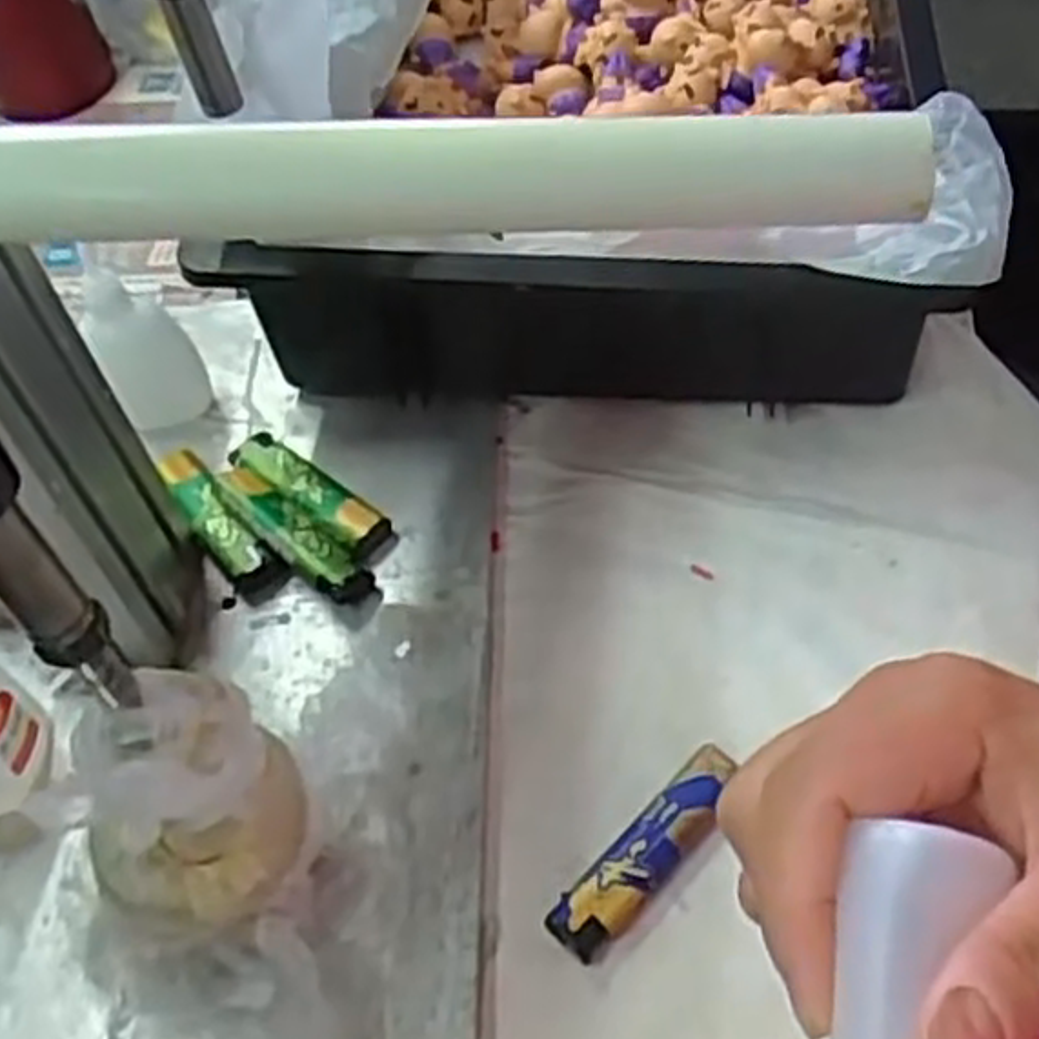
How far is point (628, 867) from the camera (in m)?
0.419
